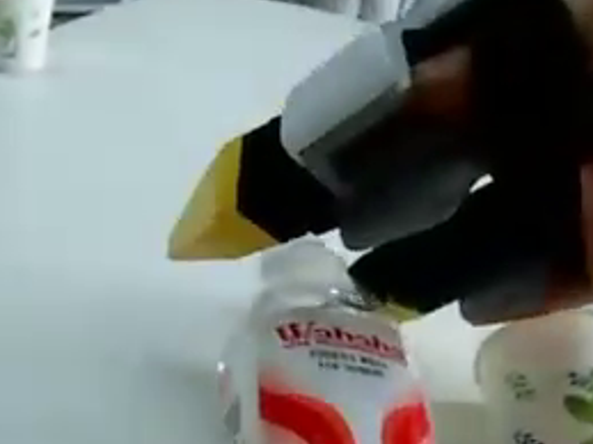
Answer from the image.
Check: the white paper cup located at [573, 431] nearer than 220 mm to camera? yep
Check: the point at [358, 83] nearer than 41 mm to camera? nope
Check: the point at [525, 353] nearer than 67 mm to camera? nope
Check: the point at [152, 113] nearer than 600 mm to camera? yep
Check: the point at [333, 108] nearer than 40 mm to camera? nope
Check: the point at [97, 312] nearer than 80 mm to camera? nope
